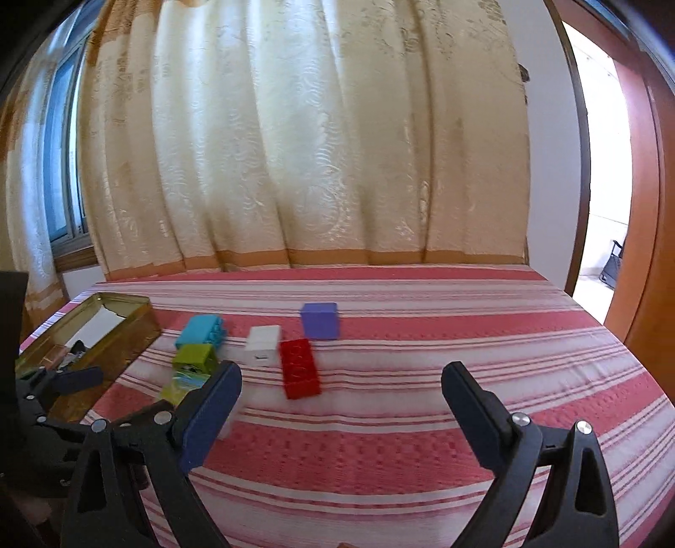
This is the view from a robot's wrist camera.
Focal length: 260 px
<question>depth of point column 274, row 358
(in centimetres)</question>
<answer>25.2 cm</answer>
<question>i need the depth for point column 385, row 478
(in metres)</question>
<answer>0.142 m</answer>
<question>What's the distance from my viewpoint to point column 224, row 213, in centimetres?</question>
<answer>46.7 cm</answer>
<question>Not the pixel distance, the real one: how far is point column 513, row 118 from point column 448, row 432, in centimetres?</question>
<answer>52.8 cm</answer>
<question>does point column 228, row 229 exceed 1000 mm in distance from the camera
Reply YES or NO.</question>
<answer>NO</answer>
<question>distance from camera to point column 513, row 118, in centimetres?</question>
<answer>32.9 cm</answer>
